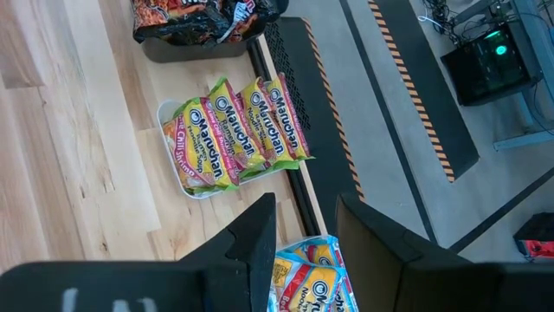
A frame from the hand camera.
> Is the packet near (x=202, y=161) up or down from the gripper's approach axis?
down
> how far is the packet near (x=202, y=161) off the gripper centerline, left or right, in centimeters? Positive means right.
-11.3
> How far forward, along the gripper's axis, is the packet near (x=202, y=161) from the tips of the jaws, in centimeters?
24.3
